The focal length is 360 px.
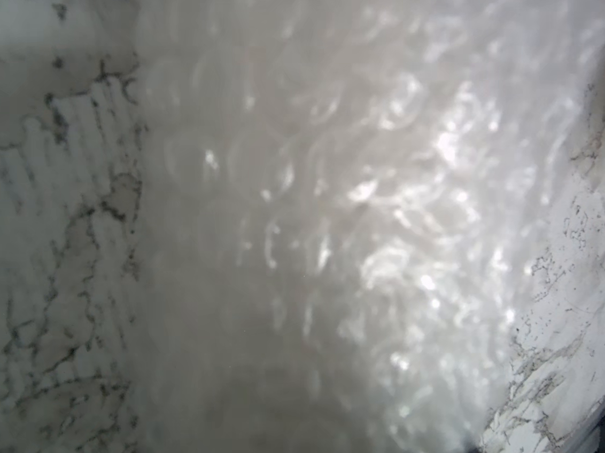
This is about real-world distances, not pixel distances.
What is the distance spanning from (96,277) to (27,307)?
0.55 inches

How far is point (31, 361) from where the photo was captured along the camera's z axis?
77 millimetres

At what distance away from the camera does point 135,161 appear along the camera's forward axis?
7.9 cm

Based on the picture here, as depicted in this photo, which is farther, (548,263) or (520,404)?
(520,404)

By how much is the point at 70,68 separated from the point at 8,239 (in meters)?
0.035

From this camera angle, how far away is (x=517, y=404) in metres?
0.221

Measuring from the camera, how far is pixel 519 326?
0.199 meters

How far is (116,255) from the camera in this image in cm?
8.1

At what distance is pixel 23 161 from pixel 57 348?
0.039 meters

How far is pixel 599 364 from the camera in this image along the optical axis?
0.286 metres

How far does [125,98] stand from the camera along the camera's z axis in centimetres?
7.6

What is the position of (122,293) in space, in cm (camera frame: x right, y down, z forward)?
(-4.3, 1.5, 8.4)

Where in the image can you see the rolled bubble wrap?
[326,157]

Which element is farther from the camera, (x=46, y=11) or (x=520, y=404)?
(x=520, y=404)

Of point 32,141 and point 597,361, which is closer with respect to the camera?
point 32,141

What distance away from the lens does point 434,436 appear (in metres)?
0.067

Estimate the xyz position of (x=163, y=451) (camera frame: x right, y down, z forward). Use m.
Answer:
(-0.026, 0.040, 0.068)

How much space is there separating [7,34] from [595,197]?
27.1cm
